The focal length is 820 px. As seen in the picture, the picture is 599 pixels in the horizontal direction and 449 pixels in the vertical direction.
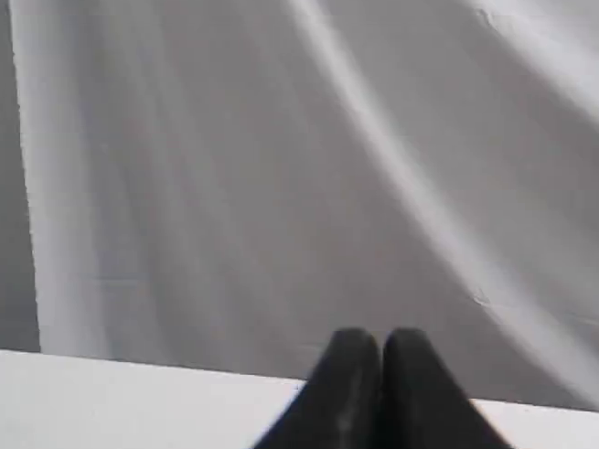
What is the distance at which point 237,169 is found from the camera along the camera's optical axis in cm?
81.5

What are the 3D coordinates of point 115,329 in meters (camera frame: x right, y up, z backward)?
(-0.202, -0.117, -0.933)

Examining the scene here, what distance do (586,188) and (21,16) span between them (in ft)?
1.824

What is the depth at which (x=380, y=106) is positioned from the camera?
0.724 meters

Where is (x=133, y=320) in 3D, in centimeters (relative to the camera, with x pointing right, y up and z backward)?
(-18.2, -10.5, -92.2)

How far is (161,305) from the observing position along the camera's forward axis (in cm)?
90.5

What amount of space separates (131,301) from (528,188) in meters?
0.449

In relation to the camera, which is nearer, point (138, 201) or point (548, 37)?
point (548, 37)

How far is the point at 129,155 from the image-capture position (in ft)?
2.810

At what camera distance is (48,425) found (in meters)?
0.607

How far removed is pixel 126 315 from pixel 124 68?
0.902 ft

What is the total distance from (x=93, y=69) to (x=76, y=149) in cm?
9.0

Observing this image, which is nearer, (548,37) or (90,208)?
(548,37)

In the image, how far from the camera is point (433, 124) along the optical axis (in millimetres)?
717

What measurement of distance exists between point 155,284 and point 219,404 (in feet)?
0.950

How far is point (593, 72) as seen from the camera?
2.080 feet

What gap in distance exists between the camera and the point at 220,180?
32.48 inches

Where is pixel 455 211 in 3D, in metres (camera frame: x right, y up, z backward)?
(0.144, 0.012, -0.744)

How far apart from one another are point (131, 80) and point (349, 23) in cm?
23.9

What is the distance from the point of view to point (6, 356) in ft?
2.230
